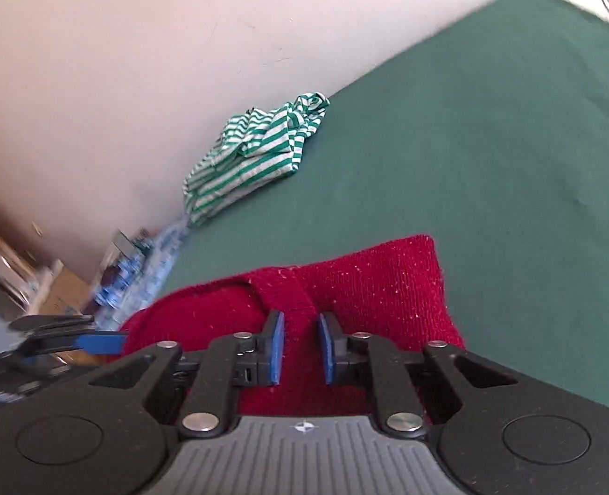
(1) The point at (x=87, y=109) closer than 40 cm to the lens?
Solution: nope
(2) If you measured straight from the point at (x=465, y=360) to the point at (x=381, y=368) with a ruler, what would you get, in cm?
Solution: Around 2.2 cm.
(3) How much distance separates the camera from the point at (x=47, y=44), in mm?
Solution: It's about 687 mm away.
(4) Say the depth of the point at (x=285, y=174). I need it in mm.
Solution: 537 mm from the camera.
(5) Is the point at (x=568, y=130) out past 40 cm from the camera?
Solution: nope
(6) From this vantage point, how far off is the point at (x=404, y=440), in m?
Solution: I'd estimate 0.053 m.
